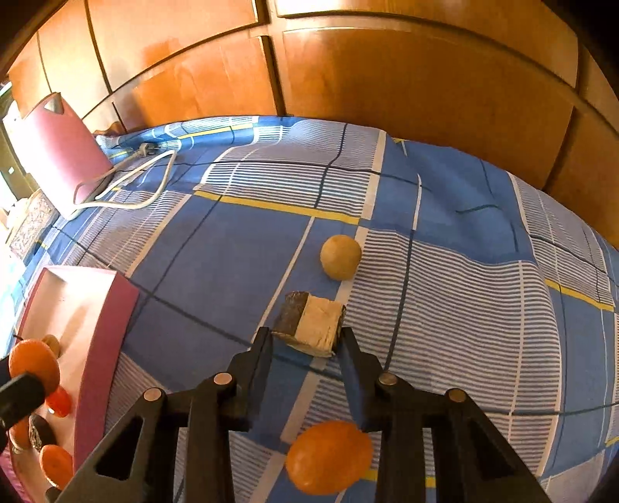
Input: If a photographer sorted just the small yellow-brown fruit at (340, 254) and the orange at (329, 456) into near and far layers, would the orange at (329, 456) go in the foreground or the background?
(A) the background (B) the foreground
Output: B
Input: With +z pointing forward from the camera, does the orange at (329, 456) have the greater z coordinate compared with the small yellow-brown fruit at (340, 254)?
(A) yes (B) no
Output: B
